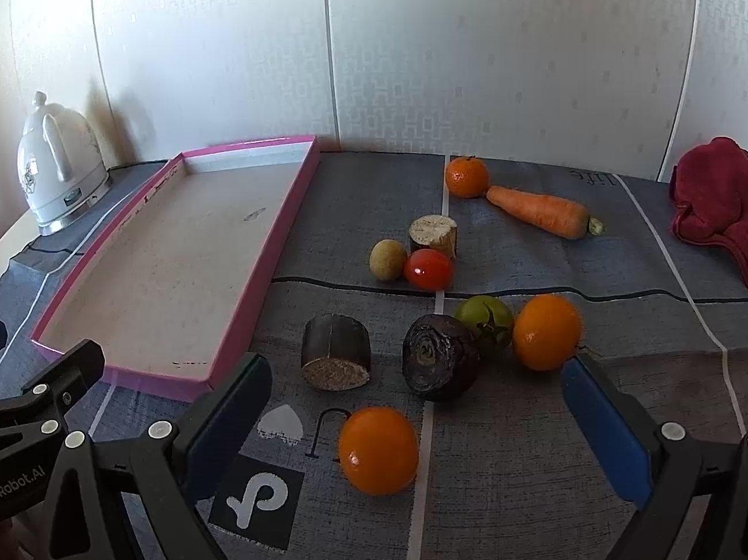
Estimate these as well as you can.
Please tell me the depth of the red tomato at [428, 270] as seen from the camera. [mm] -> I'd say 214 millimetres.
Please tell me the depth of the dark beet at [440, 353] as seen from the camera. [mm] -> I'd say 156 millimetres.
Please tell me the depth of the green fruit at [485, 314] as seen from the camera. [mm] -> I'd say 171 millimetres.
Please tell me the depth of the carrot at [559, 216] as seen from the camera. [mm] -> I'd say 254 millimetres.
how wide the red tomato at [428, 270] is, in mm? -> Roughly 30 millimetres.
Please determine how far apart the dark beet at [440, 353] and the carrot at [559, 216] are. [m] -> About 0.157 metres, straight-line.
